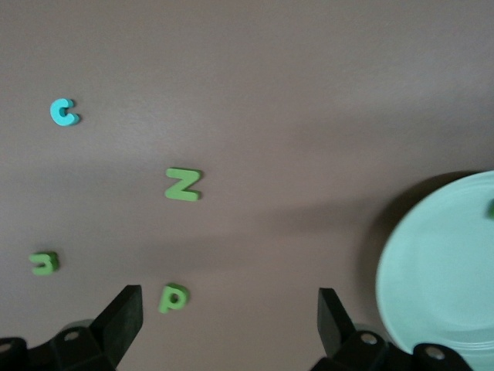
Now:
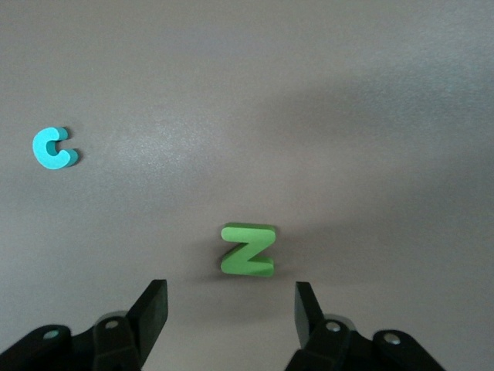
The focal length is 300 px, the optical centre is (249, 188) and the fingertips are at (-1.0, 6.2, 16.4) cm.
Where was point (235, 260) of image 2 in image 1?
[173, 189]
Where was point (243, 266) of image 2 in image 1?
[178, 193]
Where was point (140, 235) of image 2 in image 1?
[115, 172]
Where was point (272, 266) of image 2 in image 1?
[196, 194]
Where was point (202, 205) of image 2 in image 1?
[156, 154]
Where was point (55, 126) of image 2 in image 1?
[66, 98]
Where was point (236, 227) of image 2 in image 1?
[176, 169]
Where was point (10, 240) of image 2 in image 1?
[29, 172]
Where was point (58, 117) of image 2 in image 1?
[67, 92]
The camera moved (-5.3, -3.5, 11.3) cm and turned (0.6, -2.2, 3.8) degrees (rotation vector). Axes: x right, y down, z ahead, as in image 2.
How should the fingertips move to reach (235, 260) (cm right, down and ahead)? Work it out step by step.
Match in image 1: (173, 189)
Lens distortion: small
Corrected for the turn = (173, 189) rotated by (-0.6, 2.2, -3.8) degrees = (185, 197)
Shift in y = 197 − 260 = -63 px
Pixels from centre = 197 − 188 = 9 px
Depth = (focal length × move down − pixels from centre × move ahead) / shift = (300 × (-3.5) − 9 × 11.3) / (-63) = (-1050 − 101.7) / (-63) = -1151.7 / (-63) = 18.3 cm
Right of the camera = (x − centre x) × depth / focal length = (235 − 249) × 18.3 / 300 = -0.9 cm
Down from the camera = (y − centre y) × depth / focal length = (260 − 188) × 18.3 / 300 = 4.4 cm
Offset = (right, down, depth) − fingertips = (-0.9, 4.4, 18.3) − (-1.0, 6.2, 16.4) = (0.1, -1.8, 1.9) cm
Between the fingers? no
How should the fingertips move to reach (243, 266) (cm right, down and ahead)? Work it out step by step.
Match in image 1: (178, 193)
Lens distortion: small
Corrected for the turn = (178, 193) rotated by (-0.6, 2.2, -3.8) degrees = (191, 200)
Shift in y = 200 − 266 = -66 px
Pixels from centre = 200 − 188 = 12 px
Depth = (focal length × move down − pixels from centre × move ahead) / shift = (300 × (-3.5) − 12 × 11.3) / (-66) = (-1050 − 135.6) / (-66) = -1185.6 / (-66) = 18.0 cm
Right of the camera = (x − centre x) × depth / focal length = (243 − 249) × 18.0 / 300 = -0.4 cm
Down from the camera = (y − centre y) × depth / focal length = (266 − 188) × 18.0 / 300 = 4.7 cm
Offset = (right, down, depth) − fingertips = (-0.4, 4.7, 18.0) − (-1.0, 6.2, 16.4) = (0.6, -1.5, 1.6) cm
Between the fingers? no
